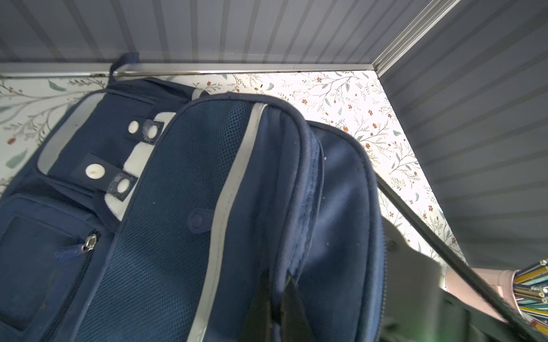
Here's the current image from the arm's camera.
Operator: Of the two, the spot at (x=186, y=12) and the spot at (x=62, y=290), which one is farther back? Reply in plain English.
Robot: Comparing the spot at (x=186, y=12) with the spot at (x=62, y=290), the object at greater depth is the spot at (x=186, y=12).
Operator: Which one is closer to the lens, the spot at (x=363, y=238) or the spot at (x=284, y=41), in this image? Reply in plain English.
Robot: Looking at the spot at (x=363, y=238) and the spot at (x=284, y=41), what sits nearer the lens is the spot at (x=363, y=238).
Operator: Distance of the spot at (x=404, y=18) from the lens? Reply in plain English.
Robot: In camera coordinates, the spot at (x=404, y=18) has a depth of 0.498m.
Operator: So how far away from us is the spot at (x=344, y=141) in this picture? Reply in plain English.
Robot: The z-distance from the camera to the spot at (x=344, y=141) is 0.108m.
